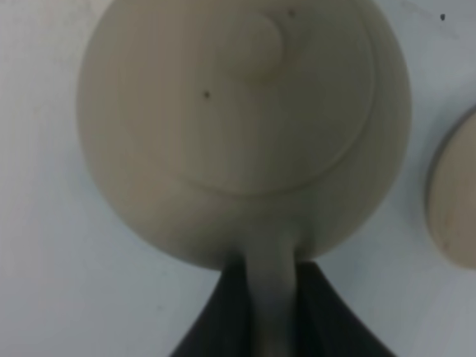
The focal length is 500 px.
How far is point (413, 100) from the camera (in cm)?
28.1
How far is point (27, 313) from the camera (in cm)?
23.2
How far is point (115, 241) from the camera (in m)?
0.238
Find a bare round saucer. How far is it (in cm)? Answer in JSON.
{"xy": [475, 185], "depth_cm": 30.1}
